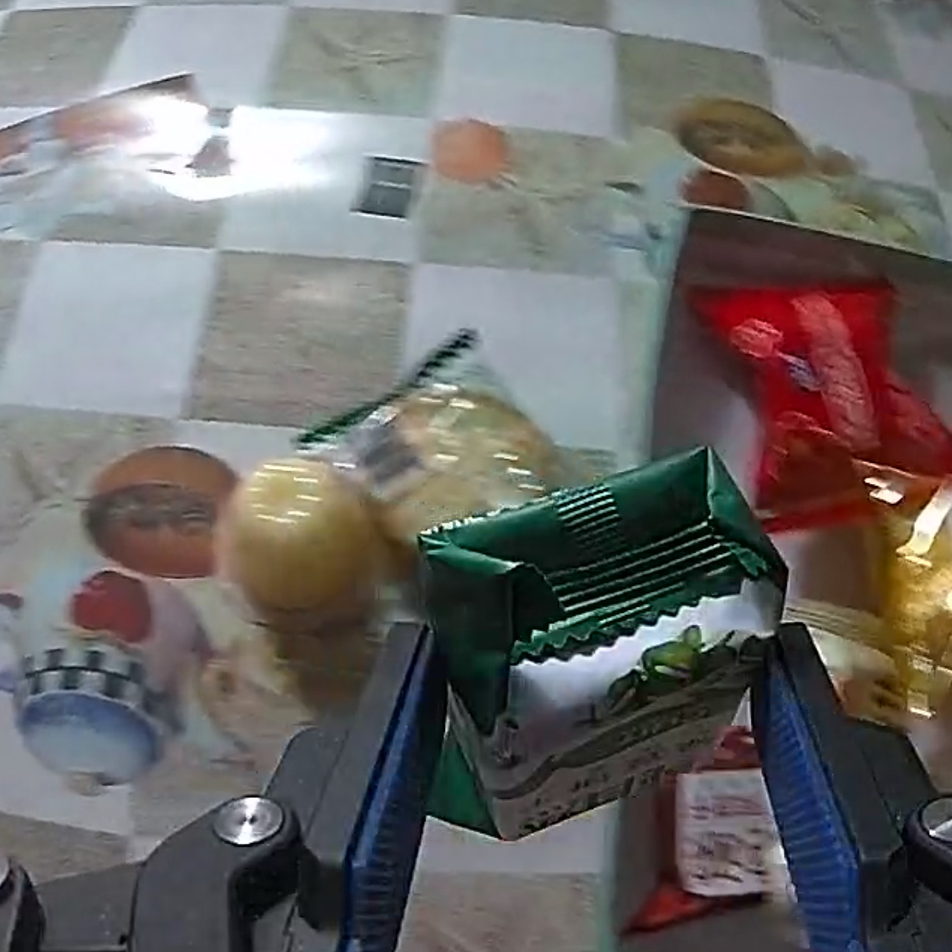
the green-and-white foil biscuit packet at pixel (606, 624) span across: 44 millimeters.
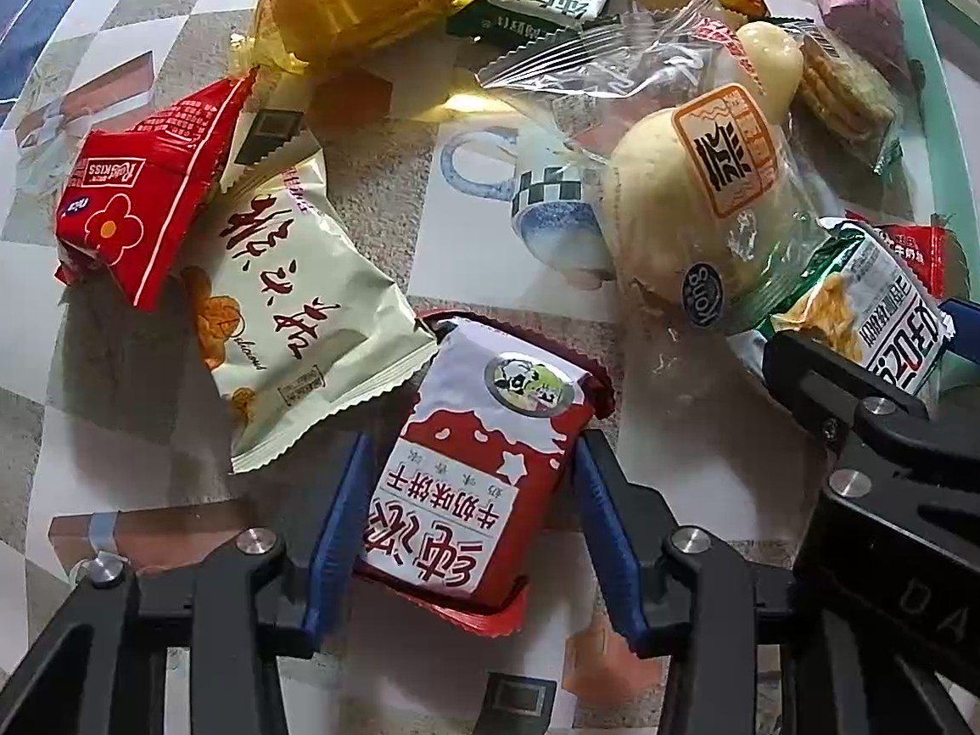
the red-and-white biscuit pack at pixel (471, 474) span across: 37 millimeters.
